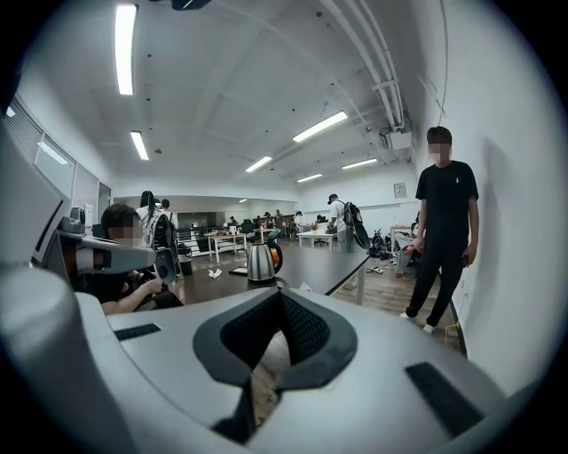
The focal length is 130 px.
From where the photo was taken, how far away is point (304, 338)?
7.2 cm

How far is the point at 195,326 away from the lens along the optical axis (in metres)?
0.053

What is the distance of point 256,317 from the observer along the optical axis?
76 mm

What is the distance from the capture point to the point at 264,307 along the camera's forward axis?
8.2cm

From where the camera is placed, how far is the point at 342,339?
4.9 cm

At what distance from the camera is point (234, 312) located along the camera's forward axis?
6.9 cm

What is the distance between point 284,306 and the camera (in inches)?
3.70

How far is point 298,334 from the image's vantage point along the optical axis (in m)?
0.077
